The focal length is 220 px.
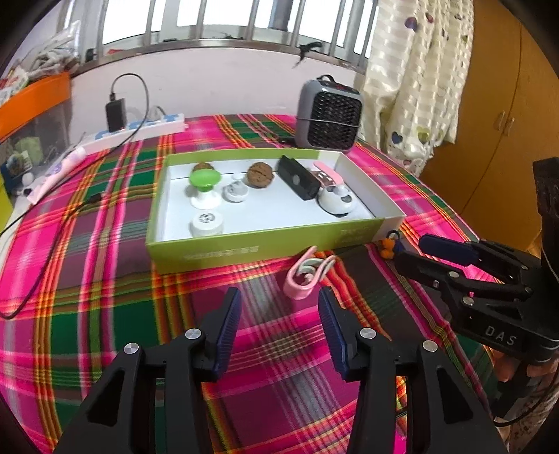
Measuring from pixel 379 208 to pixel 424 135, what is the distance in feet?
2.384

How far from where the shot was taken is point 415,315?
0.513ft

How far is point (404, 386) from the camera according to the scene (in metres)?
0.110

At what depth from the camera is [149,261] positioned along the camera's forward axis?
0.156 meters

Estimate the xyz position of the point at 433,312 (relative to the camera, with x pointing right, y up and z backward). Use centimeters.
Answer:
(15.0, -7.3, -16.0)

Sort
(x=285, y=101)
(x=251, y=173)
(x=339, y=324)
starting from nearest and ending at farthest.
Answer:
(x=339, y=324) → (x=251, y=173) → (x=285, y=101)

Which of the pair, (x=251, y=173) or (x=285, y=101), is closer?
(x=251, y=173)

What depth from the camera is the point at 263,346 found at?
128mm

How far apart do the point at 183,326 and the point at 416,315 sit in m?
0.192

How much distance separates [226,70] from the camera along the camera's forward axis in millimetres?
436

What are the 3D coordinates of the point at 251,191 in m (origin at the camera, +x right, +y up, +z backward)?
(-0.032, 0.052, -0.241)

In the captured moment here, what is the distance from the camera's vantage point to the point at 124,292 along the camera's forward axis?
0.132m

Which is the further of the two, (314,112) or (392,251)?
(314,112)

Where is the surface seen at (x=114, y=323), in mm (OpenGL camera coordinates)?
(-120, -63, -113)

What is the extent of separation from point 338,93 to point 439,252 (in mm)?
278

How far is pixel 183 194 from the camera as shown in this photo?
22.1cm

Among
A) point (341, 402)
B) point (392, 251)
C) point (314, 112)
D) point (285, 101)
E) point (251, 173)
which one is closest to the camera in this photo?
point (341, 402)

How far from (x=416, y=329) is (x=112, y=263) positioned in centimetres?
27.1

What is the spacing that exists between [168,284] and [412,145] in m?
0.895

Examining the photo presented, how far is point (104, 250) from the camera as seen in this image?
0.153m

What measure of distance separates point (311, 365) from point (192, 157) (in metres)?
0.242

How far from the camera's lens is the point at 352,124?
320mm

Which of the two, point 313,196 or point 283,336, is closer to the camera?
point 283,336
